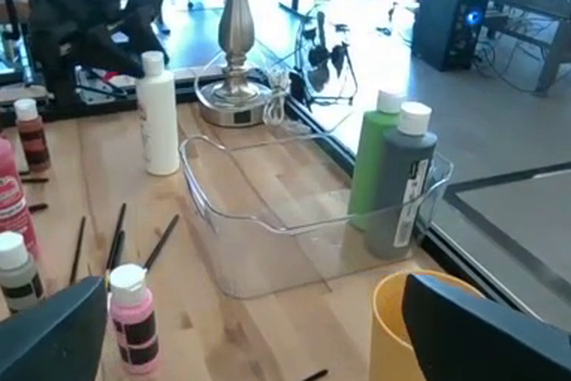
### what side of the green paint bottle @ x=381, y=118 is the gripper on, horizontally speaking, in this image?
left

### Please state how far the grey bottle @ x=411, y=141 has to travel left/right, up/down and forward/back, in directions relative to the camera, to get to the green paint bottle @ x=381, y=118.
1.5 centimeters left, 2.9 centimeters up, 3.8 centimeters forward

